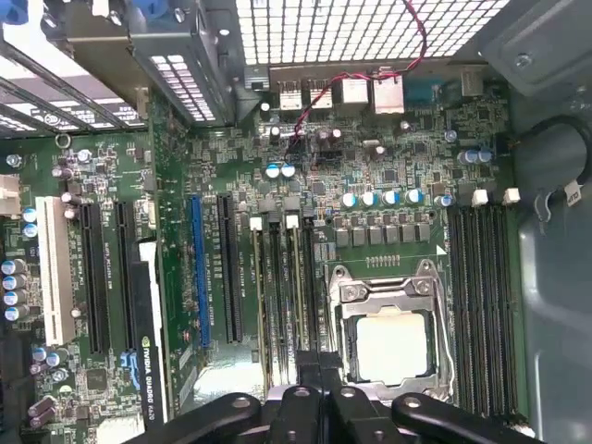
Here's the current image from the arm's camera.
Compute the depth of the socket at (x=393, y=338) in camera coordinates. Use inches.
9

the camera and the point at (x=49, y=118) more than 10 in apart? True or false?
false

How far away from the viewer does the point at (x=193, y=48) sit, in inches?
5

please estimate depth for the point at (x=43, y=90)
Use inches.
6

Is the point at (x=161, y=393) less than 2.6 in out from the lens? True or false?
false

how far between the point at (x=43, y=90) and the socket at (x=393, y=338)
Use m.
0.22

